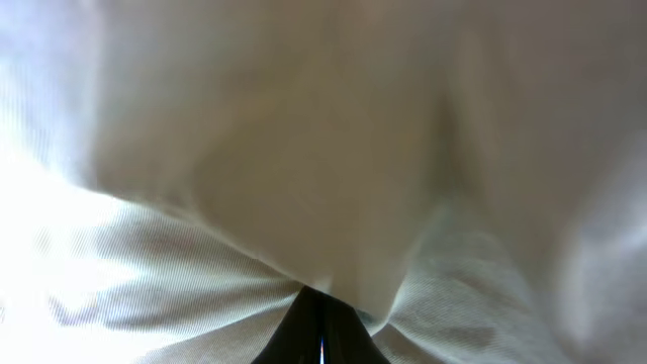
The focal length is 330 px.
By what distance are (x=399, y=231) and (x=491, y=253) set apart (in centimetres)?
2.7

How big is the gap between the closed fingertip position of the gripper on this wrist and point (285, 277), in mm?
12

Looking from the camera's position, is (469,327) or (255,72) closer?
(255,72)

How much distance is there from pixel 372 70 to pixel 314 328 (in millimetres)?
60

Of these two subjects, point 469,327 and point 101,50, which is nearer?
point 101,50

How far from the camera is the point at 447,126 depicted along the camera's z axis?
0.08m

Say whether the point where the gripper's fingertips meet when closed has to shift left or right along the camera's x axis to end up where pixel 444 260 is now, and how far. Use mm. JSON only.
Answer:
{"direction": "right", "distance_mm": 36}

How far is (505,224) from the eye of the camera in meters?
0.09

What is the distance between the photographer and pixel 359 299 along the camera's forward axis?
0.10 meters

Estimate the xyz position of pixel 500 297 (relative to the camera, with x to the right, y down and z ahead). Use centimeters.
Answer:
(5.5, 3.6, 9.9)

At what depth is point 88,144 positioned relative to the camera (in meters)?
0.08

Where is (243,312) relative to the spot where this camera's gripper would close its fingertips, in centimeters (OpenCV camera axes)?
(-2.4, 0.7, 0.8)

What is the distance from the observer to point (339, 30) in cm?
7.5

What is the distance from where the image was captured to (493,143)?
3.26 inches

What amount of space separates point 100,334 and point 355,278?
0.09 metres

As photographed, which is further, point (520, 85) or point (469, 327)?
point (469, 327)

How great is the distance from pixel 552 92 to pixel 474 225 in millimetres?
38

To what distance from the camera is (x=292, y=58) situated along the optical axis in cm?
7.7

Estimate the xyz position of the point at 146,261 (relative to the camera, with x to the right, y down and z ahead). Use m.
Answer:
(-0.049, 0.023, 0.092)

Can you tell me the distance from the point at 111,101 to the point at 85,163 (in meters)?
0.02

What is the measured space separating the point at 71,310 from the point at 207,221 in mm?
57

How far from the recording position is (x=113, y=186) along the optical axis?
0.09 m

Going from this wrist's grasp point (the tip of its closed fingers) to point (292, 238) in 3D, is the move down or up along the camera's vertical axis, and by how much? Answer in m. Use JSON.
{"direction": "up", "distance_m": 0.019}

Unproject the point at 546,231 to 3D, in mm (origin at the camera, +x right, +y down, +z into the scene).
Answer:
(63, 14, 91)

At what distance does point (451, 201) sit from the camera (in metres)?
0.09
